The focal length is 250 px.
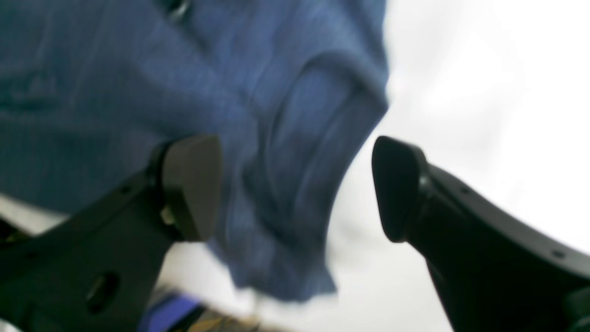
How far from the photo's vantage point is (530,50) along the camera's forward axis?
19.1 centimetres

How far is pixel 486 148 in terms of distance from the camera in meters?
0.208

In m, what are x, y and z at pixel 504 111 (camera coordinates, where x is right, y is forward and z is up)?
(0.169, 0.202, 0.044)

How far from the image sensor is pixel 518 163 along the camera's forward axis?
208 mm

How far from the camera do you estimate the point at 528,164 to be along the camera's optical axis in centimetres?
20.7

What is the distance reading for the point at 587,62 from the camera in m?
0.190

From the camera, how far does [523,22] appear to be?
7.35 inches

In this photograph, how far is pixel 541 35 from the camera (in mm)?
188

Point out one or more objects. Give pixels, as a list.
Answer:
- blue fabric (295, 138)

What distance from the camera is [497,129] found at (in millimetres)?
205
